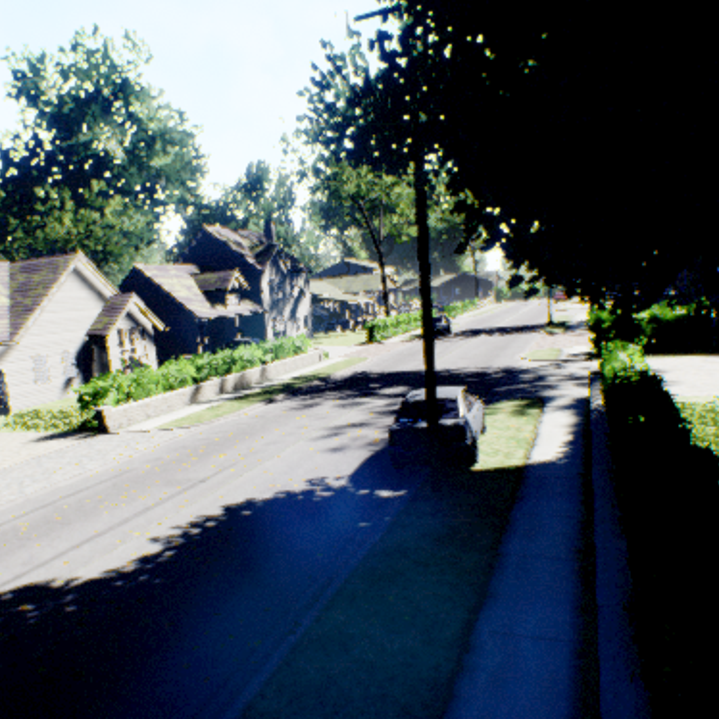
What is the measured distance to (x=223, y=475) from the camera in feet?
48.9

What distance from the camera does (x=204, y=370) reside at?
93.4 ft

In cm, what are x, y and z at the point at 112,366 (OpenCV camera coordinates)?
(-1413, 42, 3396)

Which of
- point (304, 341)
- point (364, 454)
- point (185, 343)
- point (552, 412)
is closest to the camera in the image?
point (364, 454)

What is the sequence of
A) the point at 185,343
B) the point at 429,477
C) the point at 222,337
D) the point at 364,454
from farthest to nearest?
the point at 222,337
the point at 185,343
the point at 364,454
the point at 429,477

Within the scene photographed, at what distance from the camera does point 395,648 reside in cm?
696

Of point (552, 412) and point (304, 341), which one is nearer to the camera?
point (552, 412)

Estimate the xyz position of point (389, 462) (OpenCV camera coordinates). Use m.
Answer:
(0.71, 2.59, 15.30)

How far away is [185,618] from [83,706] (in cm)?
194

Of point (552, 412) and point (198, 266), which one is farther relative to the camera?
point (198, 266)

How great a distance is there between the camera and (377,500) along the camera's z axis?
492 inches

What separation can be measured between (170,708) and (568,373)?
23897mm

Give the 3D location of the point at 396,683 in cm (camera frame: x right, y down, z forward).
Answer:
(39, 342, 632)

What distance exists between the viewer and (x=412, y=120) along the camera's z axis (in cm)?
1064

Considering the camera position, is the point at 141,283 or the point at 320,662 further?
the point at 141,283

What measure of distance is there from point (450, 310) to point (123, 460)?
67.9m

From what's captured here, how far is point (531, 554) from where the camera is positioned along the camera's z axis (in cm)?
935

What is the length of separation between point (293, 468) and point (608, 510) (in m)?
8.15

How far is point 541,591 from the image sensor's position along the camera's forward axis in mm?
8214

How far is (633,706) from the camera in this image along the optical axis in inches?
190

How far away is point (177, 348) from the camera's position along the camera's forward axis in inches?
1804

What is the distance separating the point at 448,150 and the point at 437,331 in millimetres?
43939

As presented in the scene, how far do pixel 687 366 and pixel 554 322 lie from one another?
103ft
